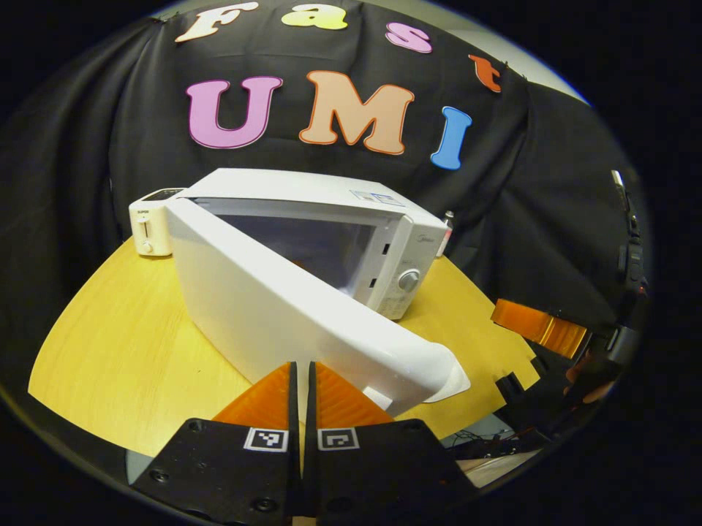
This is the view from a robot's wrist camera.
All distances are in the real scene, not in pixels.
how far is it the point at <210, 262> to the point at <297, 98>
25.9 in
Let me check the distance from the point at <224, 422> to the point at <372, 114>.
32.3 in
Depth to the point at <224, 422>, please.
2.5 in
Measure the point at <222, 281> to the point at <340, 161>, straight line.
25.1 in
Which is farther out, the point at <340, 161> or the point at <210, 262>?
The point at <340, 161>
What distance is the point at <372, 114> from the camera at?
23.6 in
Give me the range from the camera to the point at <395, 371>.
4.3 in
